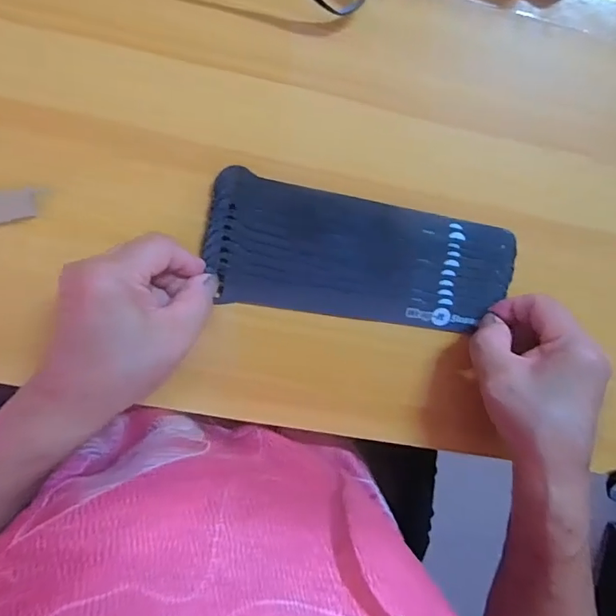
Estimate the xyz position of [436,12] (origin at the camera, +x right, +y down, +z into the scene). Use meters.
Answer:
(0.083, -0.193, 0.306)

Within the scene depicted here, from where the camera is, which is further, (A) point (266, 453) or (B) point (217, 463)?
(A) point (266, 453)

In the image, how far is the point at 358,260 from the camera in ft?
1.085

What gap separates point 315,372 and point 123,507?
0.180 m

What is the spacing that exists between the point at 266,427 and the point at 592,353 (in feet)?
0.702

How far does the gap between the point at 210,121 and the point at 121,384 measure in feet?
0.566

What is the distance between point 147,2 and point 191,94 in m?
0.058

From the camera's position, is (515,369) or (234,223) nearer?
(515,369)

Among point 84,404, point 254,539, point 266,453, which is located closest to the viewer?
point 254,539

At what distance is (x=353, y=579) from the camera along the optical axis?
0.241 m

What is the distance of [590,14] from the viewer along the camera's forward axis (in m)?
0.303

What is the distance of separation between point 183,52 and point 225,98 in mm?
38

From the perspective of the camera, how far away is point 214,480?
26.5 cm

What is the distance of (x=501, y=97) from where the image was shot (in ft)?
1.078

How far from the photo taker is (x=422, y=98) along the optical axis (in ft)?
1.078

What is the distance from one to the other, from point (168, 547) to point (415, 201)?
0.239 metres

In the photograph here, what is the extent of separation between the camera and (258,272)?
32.8 cm

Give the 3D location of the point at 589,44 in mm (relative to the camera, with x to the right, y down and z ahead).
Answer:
(189, -178, 310)

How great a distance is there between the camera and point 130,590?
21.4cm

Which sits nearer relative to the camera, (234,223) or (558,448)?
(558,448)

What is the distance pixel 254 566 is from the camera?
23.7 cm

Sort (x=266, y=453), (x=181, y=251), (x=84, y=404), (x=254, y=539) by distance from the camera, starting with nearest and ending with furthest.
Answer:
(x=254, y=539) < (x=84, y=404) < (x=181, y=251) < (x=266, y=453)

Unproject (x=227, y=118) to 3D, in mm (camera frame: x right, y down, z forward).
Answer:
(-53, -127, 329)
